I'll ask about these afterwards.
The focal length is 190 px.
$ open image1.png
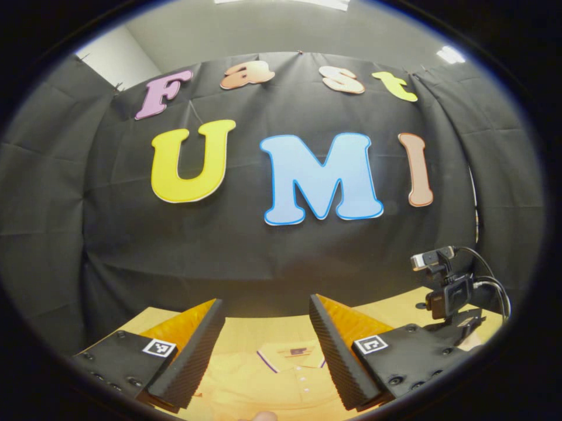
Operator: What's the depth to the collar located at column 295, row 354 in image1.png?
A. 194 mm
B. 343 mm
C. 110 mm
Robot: B
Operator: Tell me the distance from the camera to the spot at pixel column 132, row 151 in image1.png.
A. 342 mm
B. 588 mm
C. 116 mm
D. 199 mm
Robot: B
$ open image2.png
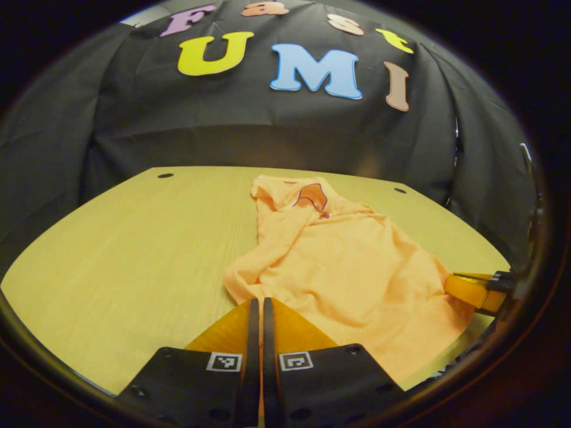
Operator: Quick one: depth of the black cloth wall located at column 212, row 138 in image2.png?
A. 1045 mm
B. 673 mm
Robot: B
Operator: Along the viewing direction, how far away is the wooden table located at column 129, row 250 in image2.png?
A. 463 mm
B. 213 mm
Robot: B
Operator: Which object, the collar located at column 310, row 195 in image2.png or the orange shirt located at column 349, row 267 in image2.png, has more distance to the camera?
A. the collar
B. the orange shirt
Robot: A
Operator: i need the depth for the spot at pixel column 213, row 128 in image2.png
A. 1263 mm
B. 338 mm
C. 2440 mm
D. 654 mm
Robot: D
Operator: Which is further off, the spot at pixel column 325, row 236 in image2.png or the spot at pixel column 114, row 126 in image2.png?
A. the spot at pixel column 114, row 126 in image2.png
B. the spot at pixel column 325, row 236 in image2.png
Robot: A
